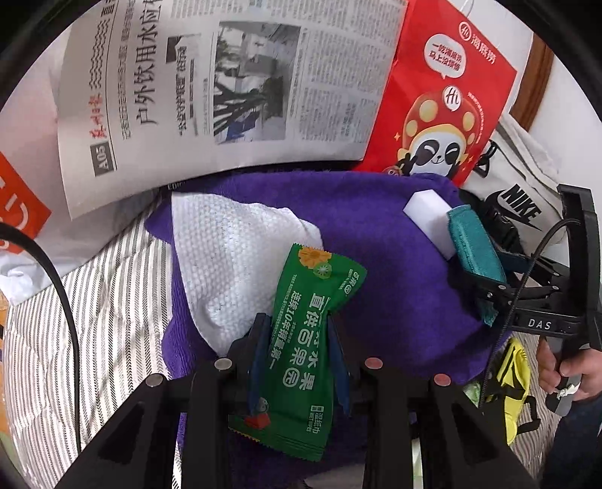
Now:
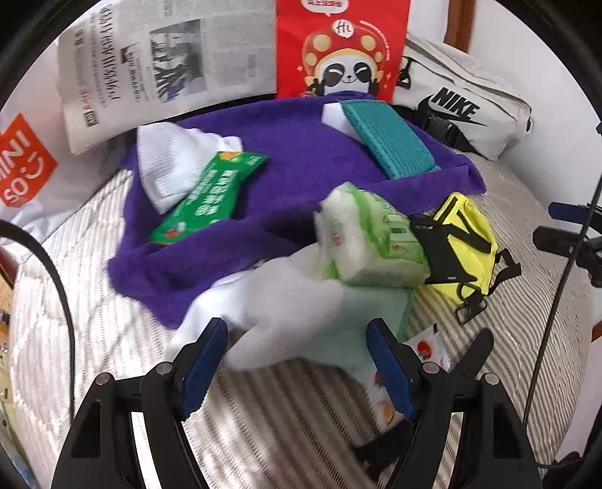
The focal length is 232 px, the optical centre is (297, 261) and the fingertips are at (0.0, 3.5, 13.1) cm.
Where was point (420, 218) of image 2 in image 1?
[490, 386]
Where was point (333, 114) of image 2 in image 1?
[421, 209]
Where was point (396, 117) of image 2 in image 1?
[485, 236]
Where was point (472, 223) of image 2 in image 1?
[517, 374]
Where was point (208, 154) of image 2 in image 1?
[282, 248]
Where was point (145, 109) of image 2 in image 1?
[191, 149]
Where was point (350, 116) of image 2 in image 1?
[456, 236]
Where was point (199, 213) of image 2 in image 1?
[288, 383]
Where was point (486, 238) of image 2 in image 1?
[523, 385]
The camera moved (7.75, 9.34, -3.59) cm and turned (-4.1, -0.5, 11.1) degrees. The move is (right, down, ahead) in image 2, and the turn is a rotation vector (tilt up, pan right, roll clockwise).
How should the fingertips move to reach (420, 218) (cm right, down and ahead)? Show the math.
Same point in image 1: (490, 386)
Lens distortion: too large to triangulate
Depth ≈ 15.6 cm
Right of the camera ≈ 9.4 cm
Down from the camera ≈ -3.3 cm
From the fingertips = (right, down, depth) - fingertips = (9.4, -3.3, 15.6) - (0.0, 3.5, 13.1) = (9.4, -6.8, 2.5) cm
Would closing now pinch that exact spot? no
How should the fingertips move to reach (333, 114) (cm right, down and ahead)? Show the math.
Same point in image 1: (421, 209)
Lens distortion: too large to triangulate
Depth ≈ 25.5 cm
Right of the camera ≈ 4.7 cm
Down from the camera ≈ -19.1 cm
From the fingertips = (right, down, depth) - fingertips = (4.7, -19.1, 25.5) - (0.0, 3.5, 13.1) = (4.7, -22.6, 12.4) cm
Would closing now pinch that exact spot? no
